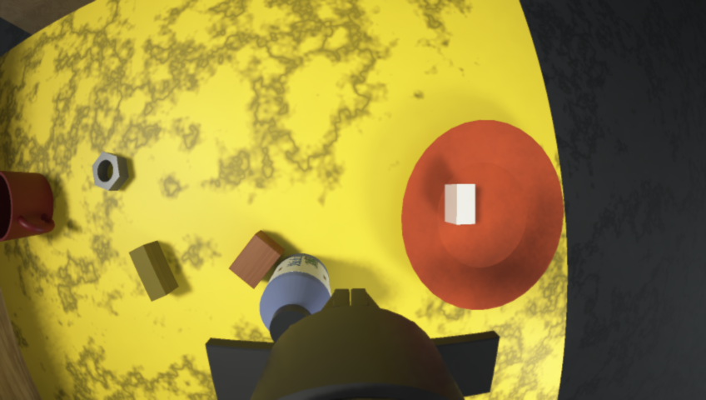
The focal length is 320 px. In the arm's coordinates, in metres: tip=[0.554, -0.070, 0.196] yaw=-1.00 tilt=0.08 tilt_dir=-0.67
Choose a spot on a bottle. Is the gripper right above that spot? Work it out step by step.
Bottle: at (294, 292)
Going straight down, the gripper lands at: (335, 247)
Offset right in the picture ≈ -0.035 m
Offset up in the picture ≈ -0.014 m
Picture right, in the arm's axes = (cos(yaw), sin(yaw)) = (cos(-1.00), sin(-1.00)) = (0.540, -0.841)
Picture up, in the arm's axes = (-sin(yaw), cos(yaw)) = (0.841, 0.540)
Move = offset right * picture right + offset up * picture up = -0.035 * (0.540, -0.841) + (-0.014) * (0.841, 0.540) = (-0.031, 0.022) m
Goal = tip + move = (0.554, -0.070) + (-0.031, 0.022) = (0.523, -0.048) m
Length of the move = sqrt((-0.031)^2 + 0.022^2) = 0.038 m
Lined up (within 0.02 m)? 0.038 >= 0.02, so no
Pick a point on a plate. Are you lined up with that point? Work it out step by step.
Plate: at (502, 217)
Going straight down, the gripper lands at: (335, 247)
Offset right in the picture ≈ 0.190 m
Offset up in the picture ≈ 0.025 m
Picture right, in the arm's axes = (cos(yaw), sin(yaw)) = (cos(-1.00), sin(-1.00)) = (0.540, -0.841)
Picture up, in the arm's axes = (-sin(yaw), cos(yaw)) = (0.841, 0.540)
Move = offset right * picture right + offset up * picture up = 0.190 * (0.540, -0.841) + 0.025 * (0.841, 0.540) = (0.124, -0.146) m
Goal = tip + move = (0.554, -0.070) + (0.124, -0.146) = (0.678, -0.216) m
Length of the move = sqrt(0.124^2 + (-0.146)^2) = 0.192 m
Lined up (within 0.02 m)? 0.192 >= 0.02, so no
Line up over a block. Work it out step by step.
Block: at (256, 258)
Going straight down, the gripper lands at: (335, 247)
Offset right in the picture ≈ -0.076 m
Offset up in the picture ≈ -0.004 m
Picture right, in the arm's axes = (cos(yaw), sin(yaw)) = (cos(-1.00), sin(-1.00)) = (0.540, -0.841)
Picture up, in the arm's axes = (-sin(yaw), cos(yaw)) = (0.841, 0.540)
Move = offset right * picture right + offset up * picture up = -0.076 * (0.540, -0.841) + (-0.004) * (0.841, 0.540) = (-0.044, 0.062) m
Goal = tip + move = (0.554, -0.070) + (-0.044, 0.062) = (0.510, -0.008) m
Length of the move = sqrt((-0.044)^2 + 0.062^2) = 0.076 m
Lined up already (within 0.02 m)? 0.076 >= 0.02, so no
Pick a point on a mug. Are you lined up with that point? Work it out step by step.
Mug: at (25, 205)
Going straight down, the gripper lands at: (335, 247)
Offset right in the picture ≈ -0.368 m
Offset up in the picture ≈ 0.050 m
Picture right, in the arm's axes = (cos(yaw), sin(yaw)) = (cos(-1.00), sin(-1.00)) = (0.540, -0.841)
Picture up, in the arm's axes = (-sin(yaw), cos(yaw)) = (0.841, 0.540)
Move = offset right * picture right + offset up * picture up = -0.368 * (0.540, -0.841) + 0.050 * (0.841, 0.540) = (-0.157, 0.336) m
Goal = tip + move = (0.554, -0.070) + (-0.157, 0.336) = (0.397, 0.266) m
Length of the move = sqrt((-0.157)^2 + 0.336^2) = 0.371 m
Lined up (within 0.02 m)? 0.371 >= 0.02, so no
